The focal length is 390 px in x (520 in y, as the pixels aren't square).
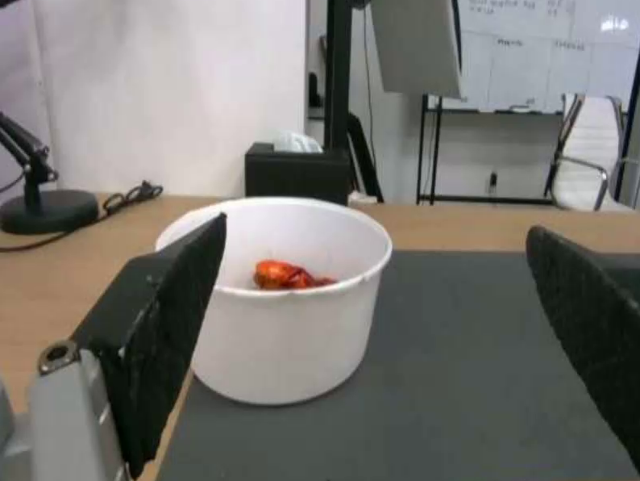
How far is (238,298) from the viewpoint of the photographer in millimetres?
301

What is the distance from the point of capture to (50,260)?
1.931 ft

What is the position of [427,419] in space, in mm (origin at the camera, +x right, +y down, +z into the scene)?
(95, 118, 338)

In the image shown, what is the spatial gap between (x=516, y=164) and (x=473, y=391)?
124.65 inches

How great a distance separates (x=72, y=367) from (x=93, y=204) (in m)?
0.743

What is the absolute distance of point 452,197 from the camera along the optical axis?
3154 millimetres

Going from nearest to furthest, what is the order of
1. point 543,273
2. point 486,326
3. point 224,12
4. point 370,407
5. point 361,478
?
1. point 543,273
2. point 361,478
3. point 370,407
4. point 486,326
5. point 224,12

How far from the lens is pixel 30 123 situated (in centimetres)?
81.1

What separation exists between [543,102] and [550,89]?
0.087 metres

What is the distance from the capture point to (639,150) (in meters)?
2.924

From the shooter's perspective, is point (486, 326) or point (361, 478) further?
point (486, 326)

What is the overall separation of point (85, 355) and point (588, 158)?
115.38 inches

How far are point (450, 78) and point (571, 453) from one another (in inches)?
66.77

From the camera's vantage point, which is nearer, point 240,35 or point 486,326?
point 486,326

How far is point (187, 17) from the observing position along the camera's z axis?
0.807 metres

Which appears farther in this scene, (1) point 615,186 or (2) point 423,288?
(1) point 615,186

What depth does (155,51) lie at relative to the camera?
0.821m

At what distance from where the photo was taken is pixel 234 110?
85.0cm

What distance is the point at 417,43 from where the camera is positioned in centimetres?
183.9

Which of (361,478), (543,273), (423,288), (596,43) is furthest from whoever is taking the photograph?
(596,43)

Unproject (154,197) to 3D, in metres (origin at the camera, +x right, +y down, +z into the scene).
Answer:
(-0.351, -0.069, 0.854)

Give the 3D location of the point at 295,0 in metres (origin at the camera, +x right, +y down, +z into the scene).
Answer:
(-0.049, -0.368, 0.802)

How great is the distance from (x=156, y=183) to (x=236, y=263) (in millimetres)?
491
